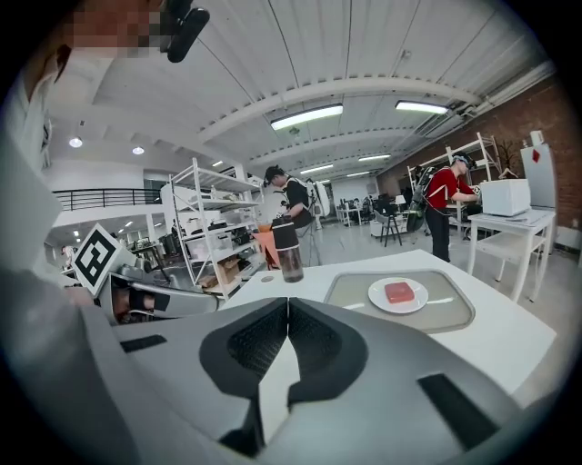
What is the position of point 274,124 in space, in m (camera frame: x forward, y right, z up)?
(1.929, -0.258, 1.736)

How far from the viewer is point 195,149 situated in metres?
2.06

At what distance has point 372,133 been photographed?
9.760 feet

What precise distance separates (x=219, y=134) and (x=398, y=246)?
4.30 metres

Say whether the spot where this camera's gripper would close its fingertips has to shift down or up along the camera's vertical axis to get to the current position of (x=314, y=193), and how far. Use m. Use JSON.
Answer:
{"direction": "up", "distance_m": 0.481}

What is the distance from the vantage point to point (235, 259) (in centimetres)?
213.9

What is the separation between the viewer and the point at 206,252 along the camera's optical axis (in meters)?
1.71

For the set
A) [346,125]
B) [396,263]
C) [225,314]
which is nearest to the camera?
[225,314]

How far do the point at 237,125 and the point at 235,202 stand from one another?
1557mm

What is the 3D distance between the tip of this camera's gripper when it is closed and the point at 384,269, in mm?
492

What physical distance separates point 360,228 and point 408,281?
16.297 feet

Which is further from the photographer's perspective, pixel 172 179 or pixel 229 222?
pixel 229 222

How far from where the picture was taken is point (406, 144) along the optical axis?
11.184 feet

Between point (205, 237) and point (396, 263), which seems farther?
point (205, 237)

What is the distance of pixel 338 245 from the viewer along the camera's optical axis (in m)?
3.41

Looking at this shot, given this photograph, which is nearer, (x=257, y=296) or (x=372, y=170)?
(x=257, y=296)

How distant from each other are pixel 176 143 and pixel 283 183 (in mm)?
2026

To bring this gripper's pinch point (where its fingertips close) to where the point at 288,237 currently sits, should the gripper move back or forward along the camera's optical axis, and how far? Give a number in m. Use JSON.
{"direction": "forward", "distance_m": 0.377}

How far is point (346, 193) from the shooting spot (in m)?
5.42

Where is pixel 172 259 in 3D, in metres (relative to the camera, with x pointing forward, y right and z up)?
(4.222, -4.459, -1.110)

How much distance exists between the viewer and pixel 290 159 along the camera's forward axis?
434.2cm

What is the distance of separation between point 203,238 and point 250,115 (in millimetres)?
1995

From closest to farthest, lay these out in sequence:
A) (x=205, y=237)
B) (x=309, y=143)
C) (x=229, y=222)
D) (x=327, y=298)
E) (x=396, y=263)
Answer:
1. (x=327, y=298)
2. (x=396, y=263)
3. (x=205, y=237)
4. (x=229, y=222)
5. (x=309, y=143)

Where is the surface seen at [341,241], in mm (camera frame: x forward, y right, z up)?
(3740, 1460, -312)

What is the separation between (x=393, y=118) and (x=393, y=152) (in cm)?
210.8

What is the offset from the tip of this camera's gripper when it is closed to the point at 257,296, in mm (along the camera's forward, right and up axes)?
(345, -106, -182)

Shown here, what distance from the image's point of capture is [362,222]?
5.50 metres
